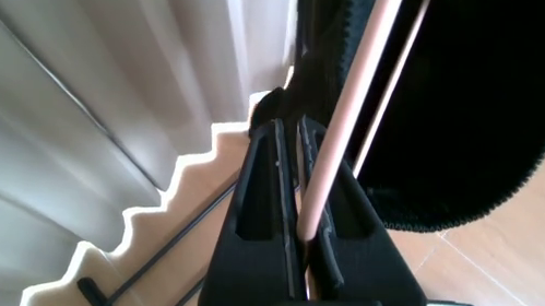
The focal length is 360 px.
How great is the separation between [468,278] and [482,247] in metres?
0.117

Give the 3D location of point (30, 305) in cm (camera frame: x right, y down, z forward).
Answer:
(-77.9, 49.0, 112.1)

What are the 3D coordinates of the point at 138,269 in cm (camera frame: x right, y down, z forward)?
(-46.6, 40.5, 122.6)

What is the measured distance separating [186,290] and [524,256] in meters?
1.114

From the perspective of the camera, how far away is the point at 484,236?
3.906ft

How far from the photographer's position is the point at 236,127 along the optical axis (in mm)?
1383

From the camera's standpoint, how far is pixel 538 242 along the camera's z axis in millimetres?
1174

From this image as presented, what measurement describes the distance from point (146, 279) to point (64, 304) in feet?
0.889

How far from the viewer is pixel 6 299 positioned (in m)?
0.978

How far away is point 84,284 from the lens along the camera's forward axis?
1.173 metres

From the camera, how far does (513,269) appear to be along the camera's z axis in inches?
44.83

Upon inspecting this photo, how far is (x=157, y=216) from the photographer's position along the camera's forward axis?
1.306 meters

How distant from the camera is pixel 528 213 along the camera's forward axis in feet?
3.991

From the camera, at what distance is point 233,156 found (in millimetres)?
1405

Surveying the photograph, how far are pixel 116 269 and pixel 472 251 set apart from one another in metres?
1.194

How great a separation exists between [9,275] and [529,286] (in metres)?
1.500

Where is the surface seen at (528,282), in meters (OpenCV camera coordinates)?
(0.792, 0.401, 1.118)
